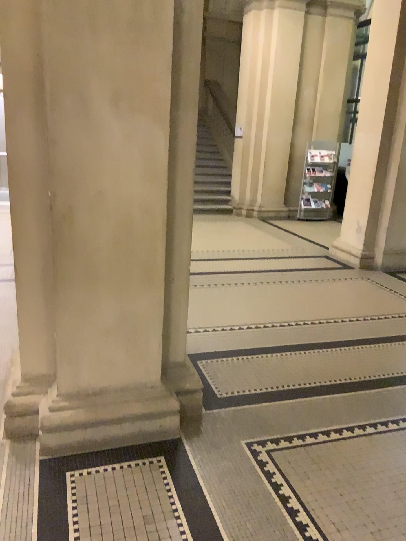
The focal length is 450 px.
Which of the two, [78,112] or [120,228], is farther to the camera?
[120,228]

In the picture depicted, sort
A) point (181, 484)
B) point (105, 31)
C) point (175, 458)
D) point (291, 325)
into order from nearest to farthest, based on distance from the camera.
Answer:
point (105, 31), point (181, 484), point (175, 458), point (291, 325)

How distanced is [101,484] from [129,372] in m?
0.54

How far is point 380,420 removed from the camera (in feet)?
8.84

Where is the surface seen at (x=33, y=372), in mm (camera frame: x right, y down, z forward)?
(-898, 573, 2398)

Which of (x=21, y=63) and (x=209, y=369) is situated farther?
(x=209, y=369)

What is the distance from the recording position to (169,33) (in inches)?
81.9

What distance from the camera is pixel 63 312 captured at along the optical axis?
2199mm

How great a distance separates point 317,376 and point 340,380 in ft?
0.52

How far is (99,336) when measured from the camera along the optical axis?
2.28 m

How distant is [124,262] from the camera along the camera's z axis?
7.22ft

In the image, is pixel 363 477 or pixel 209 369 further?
pixel 209 369

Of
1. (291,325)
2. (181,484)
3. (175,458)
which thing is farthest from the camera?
(291,325)

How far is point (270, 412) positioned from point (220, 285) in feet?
7.77

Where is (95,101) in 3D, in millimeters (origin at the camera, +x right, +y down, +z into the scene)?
(-469, -715, 1970)

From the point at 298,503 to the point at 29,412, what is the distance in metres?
1.42

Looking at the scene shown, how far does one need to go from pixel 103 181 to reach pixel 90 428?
1.25m

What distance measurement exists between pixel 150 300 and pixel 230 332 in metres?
1.70

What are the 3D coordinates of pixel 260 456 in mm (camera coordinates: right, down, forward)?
(301, 997, 2334)

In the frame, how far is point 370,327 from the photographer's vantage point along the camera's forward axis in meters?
4.07

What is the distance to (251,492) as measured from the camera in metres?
2.10

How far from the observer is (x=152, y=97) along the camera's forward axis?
2037 millimetres

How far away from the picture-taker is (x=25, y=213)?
2.16m
